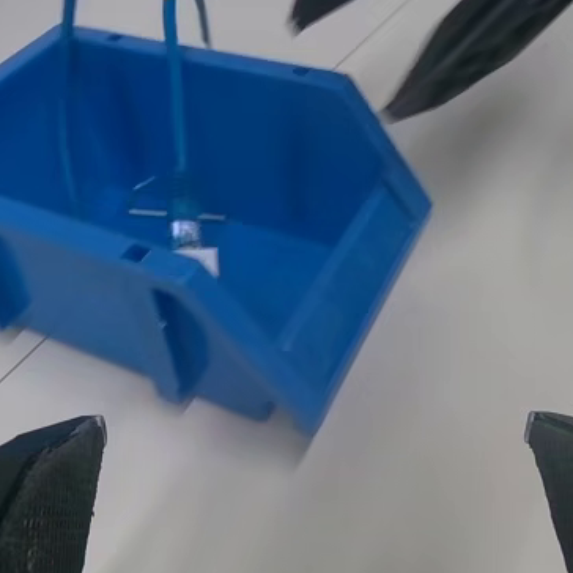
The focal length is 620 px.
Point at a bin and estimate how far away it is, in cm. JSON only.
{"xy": [307, 343], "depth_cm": 19.9}
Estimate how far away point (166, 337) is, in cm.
20.6
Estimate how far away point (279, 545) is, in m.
0.21
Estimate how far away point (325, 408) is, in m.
0.20
